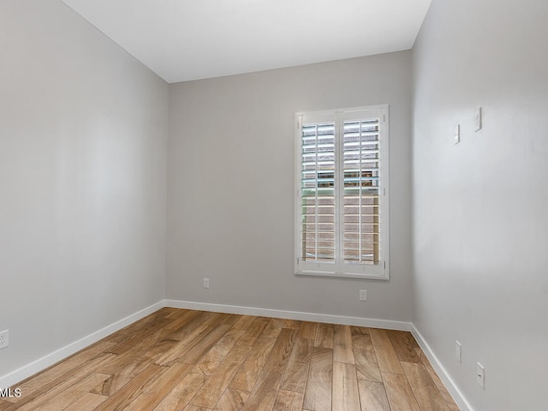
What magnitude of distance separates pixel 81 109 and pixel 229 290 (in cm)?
236

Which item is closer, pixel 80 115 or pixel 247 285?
pixel 80 115

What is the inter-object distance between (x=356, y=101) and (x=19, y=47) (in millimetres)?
2884

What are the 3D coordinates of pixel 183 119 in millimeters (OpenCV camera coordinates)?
(-1120, -1056, 3843)

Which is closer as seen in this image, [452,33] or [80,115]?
[452,33]

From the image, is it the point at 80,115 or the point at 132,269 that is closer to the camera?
the point at 80,115

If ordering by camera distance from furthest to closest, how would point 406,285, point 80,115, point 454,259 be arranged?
point 406,285, point 80,115, point 454,259

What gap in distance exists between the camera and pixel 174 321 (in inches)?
131

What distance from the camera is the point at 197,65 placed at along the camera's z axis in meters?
3.48

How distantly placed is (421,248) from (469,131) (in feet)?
4.28

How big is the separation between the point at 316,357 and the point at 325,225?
51.7 inches

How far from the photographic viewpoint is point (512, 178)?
1.35m

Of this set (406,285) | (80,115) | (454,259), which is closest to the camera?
(454,259)

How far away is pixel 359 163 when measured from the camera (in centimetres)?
329

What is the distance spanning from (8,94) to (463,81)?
2.84 metres

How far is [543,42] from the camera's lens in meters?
1.15

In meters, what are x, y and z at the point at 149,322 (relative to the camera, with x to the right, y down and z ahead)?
(-1.30, 1.23, 3.24)

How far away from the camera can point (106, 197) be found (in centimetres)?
289

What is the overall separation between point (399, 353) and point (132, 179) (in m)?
2.99

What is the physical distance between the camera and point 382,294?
3.23m

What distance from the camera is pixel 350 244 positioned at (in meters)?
3.30

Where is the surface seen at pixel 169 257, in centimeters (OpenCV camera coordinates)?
(-129, 64, 384)

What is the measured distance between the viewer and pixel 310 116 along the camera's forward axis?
345 centimetres
